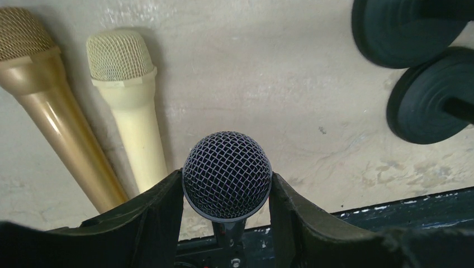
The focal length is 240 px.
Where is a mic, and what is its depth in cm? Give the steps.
Location: (227, 173)
Edges: (205, 217), (249, 137)
Apparent span = √((249 − 205)² + (217 − 137)²) = 91 px
True span ≈ 4.8 cm
Distance = focal length × true span / apparent span = 240 × 4.8 / 91 = 12.7 cm
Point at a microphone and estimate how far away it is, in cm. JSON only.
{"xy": [33, 81], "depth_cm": 17.4}
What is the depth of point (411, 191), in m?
0.34
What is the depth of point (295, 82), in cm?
23.9
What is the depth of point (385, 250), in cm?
3.8
